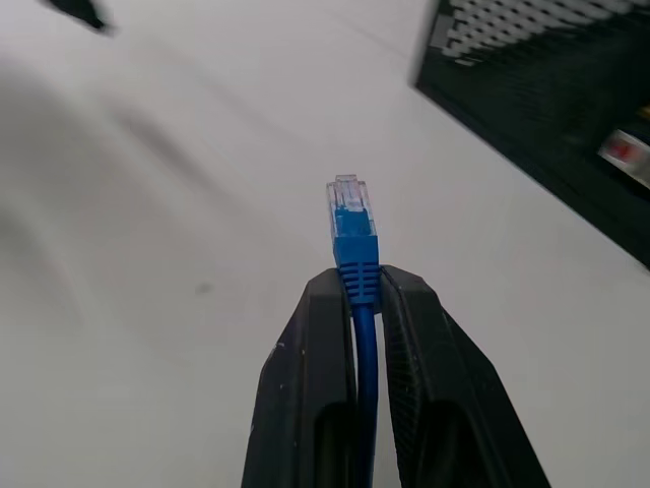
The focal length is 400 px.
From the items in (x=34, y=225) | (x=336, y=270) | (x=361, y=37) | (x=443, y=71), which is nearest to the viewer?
(x=336, y=270)

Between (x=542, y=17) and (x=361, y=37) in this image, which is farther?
(x=361, y=37)

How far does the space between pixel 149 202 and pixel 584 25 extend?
0.209m

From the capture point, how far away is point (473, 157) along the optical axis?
0.754 feet

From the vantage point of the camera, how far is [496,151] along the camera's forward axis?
0.231 meters

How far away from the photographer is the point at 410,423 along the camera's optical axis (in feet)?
0.211

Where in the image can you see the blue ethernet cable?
[353, 239]

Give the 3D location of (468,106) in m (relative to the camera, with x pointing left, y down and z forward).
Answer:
(-0.087, -0.080, 0.233)

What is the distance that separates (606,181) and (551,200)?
2.8 cm

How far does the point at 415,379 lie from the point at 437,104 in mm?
224

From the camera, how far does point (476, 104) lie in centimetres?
22.8

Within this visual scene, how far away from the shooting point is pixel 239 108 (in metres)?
0.235

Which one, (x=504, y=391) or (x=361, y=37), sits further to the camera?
(x=361, y=37)

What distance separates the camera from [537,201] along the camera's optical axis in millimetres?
211

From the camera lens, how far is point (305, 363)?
0.064 m

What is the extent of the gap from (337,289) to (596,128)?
170 mm

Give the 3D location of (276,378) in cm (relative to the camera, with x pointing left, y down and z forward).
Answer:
(0.7, 2.2, 6.5)

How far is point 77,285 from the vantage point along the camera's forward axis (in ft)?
0.523
